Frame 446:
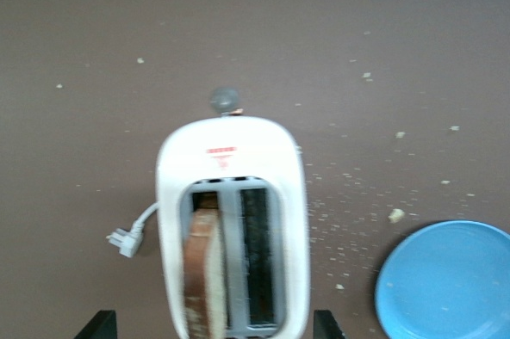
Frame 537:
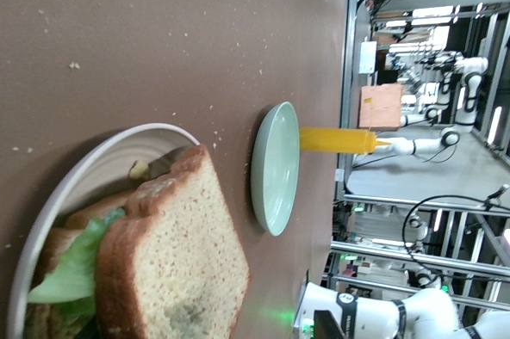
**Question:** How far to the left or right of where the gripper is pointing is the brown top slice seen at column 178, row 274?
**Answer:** 1.8 centimetres left

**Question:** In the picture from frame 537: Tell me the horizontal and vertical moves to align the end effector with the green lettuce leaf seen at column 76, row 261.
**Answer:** 6.0 centimetres left; 3.3 centimetres up

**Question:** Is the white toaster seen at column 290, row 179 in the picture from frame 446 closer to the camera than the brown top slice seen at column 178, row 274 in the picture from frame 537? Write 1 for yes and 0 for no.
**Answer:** 0

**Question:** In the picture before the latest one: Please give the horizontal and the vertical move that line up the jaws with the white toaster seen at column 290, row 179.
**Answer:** 5.5 centimetres right; 6.2 centimetres up

